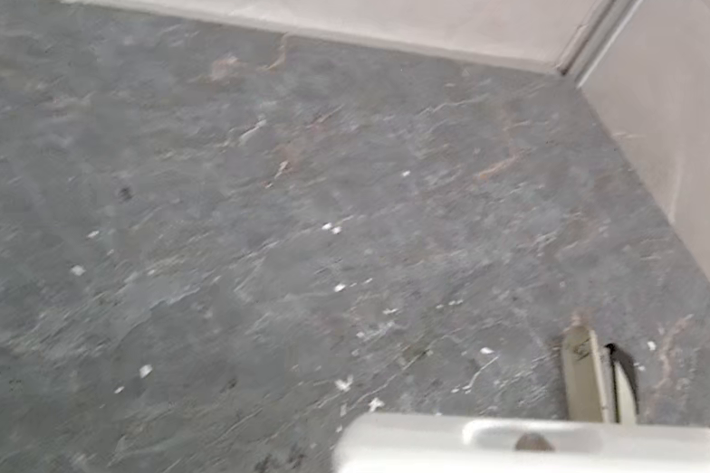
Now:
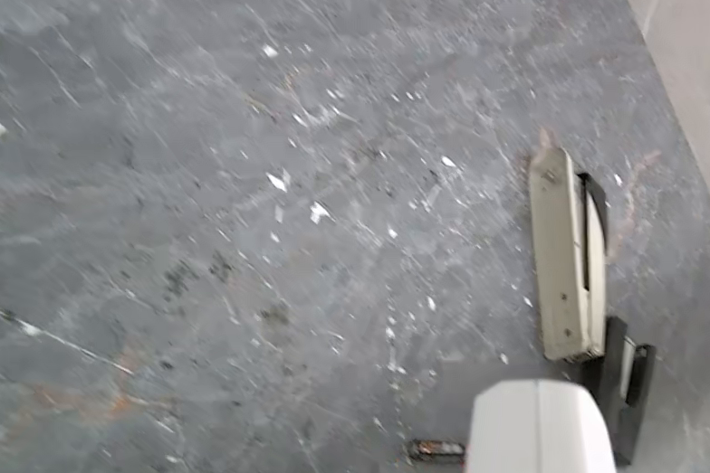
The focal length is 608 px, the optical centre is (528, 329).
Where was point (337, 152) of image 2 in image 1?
[391, 355]
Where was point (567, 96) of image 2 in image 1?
[595, 281]
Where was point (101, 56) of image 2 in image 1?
[219, 311]
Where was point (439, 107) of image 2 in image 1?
[477, 307]
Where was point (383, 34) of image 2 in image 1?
[429, 260]
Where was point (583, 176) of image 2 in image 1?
[610, 347]
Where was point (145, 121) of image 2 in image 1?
[246, 352]
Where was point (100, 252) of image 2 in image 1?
[208, 453]
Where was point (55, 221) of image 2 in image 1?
[179, 432]
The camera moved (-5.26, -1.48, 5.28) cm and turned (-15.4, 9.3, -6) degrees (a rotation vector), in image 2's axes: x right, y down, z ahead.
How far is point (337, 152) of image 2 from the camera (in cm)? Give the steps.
Same point in image 1: (391, 355)
Lens distortion: small, but non-square pixels can throw off triangulation
Depth by eye ≈ 35.3 cm
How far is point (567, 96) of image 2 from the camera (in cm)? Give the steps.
Same point in image 1: (595, 281)
Lens distortion: small, but non-square pixels can throw off triangulation
Depth by eye ≈ 54.7 cm
